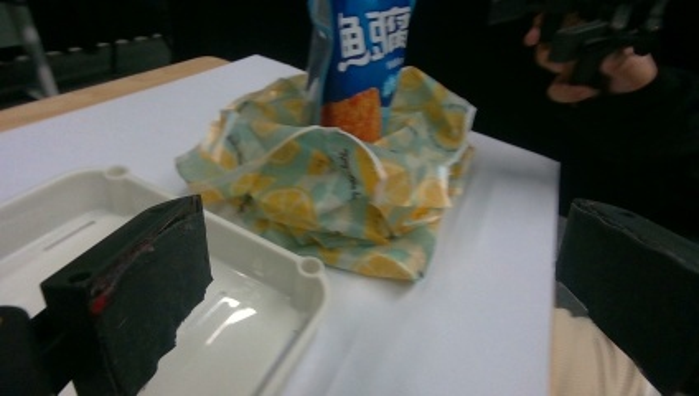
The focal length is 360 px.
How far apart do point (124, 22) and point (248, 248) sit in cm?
250.0

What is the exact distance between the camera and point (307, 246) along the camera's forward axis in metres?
0.272

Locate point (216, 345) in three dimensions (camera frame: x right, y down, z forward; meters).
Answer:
(-0.079, 0.087, 0.211)

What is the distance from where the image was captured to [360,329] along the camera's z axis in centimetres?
23.5

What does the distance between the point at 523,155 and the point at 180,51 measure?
4.624ft

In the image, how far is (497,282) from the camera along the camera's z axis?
28.8 centimetres

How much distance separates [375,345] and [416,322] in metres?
0.036

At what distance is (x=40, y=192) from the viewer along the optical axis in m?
0.235

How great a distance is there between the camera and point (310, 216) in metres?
0.230

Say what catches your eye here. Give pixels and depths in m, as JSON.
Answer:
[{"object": "white tray", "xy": [248, 329], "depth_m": 0.221}, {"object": "blue snack packet", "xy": [360, 56], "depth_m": 0.272}, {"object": "crumpled lemon-print cloth bag", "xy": [347, 198], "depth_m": 0.226}]

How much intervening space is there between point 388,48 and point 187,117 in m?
0.245

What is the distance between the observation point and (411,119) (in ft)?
1.153

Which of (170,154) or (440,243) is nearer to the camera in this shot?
(440,243)

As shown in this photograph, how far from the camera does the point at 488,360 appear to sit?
0.764 ft

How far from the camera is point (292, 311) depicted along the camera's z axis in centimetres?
23.5

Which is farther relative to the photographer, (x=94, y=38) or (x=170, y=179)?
(x=94, y=38)

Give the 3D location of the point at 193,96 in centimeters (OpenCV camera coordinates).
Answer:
(-20.0, -13.1, 45.7)

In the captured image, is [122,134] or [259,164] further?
[122,134]
